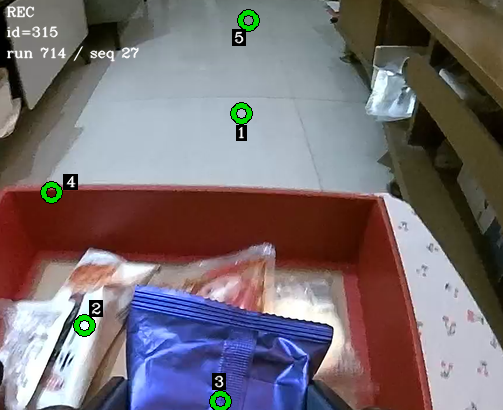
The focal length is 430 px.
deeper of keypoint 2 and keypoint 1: keypoint 1
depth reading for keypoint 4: 0.30 m
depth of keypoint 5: 1.86 m
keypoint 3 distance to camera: 0.12 m
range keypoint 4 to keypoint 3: 0.23 m
